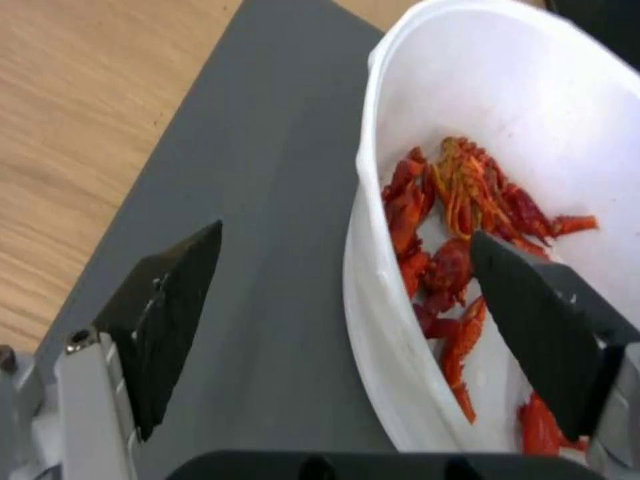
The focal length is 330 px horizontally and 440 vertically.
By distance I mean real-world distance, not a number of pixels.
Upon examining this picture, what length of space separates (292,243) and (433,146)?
4.63 inches

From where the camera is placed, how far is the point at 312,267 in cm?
24.1

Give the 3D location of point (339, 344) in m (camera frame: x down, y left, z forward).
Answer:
(0.053, -0.013, 0.226)

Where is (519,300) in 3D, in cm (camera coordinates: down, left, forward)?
(1.3, -6.2, 10.0)

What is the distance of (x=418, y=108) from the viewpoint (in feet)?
0.71

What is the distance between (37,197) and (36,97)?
6.8 centimetres

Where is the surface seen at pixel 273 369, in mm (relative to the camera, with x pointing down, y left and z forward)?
(61, 31, 210)

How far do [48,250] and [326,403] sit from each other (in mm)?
195

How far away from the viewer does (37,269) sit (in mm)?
199

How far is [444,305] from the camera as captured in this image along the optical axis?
0.672 feet

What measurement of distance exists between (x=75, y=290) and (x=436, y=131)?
24.9 centimetres

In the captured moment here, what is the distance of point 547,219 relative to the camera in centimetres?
23.6

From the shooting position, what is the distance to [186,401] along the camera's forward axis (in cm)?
18.9

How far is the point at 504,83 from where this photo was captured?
0.748 ft

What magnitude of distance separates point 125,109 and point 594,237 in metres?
0.36

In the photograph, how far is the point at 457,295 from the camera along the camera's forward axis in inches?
8.17

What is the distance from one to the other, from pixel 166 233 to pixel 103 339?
0.15 meters

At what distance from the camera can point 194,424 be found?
0.19 m
